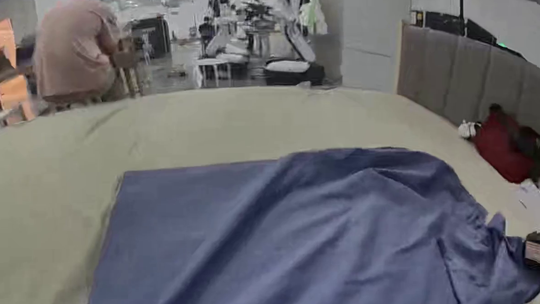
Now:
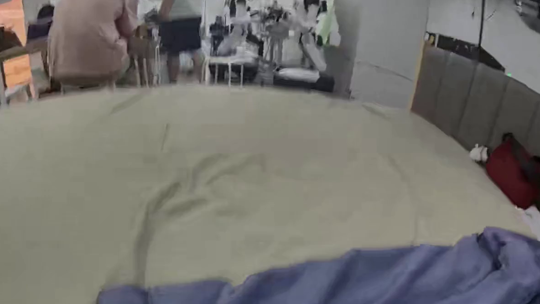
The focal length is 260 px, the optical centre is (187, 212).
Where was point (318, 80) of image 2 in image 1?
[308, 70]
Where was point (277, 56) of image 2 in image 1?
[266, 50]
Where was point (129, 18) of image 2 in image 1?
[109, 33]
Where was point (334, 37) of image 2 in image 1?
[320, 26]
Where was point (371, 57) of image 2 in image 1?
[358, 42]
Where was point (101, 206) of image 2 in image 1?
[74, 221]
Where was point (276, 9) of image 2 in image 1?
[257, 6]
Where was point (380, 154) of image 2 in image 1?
[354, 142]
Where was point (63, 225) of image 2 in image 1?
[42, 240]
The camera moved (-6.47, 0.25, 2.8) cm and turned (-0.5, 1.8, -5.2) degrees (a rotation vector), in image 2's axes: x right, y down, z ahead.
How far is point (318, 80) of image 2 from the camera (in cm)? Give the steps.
Same point in image 1: (308, 70)
Lens distortion: too large to triangulate
Depth by eye ~ 238.9 cm
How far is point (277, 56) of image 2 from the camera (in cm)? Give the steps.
Same point in image 1: (266, 50)
Lens distortion: too large to triangulate
Depth by eye ~ 316.9 cm
